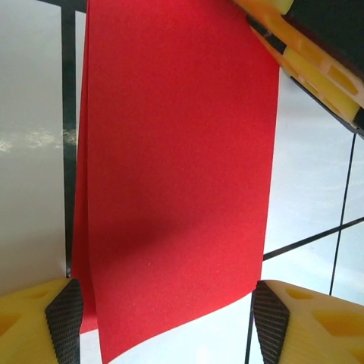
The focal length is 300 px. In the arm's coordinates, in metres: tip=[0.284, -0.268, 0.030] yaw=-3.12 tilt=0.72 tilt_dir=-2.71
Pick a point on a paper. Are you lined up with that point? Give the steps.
Paper: at (173, 151)
Where the gripper would land if lowered vertically: (133, 269)
Gap right in the image ≈ 0.018 m
Gap up in the image ≈ 0.042 m
Image right, in the arm's axes = (cos(yaw), sin(yaw)) = (cos(-3.12), sin(-3.12)) = (-1.000, -0.022)
Image up, in the arm's axes = (-sin(yaw), cos(yaw)) = (0.022, -1.000)
Move = gap right · image right + gap up · image up = 0.018 · (-1.000, -0.022) + 0.042 · (0.022, -1.000) = (-0.017, -0.042) m
Target = tip + move = (0.284, -0.268) + (-0.017, -0.042) = (0.267, -0.310) m
Length of the move = √((-0.017)² + (-0.042)²) = 0.045 m
Lined up (within 0.02 m)? 0.045 ≥ 0.02, so no
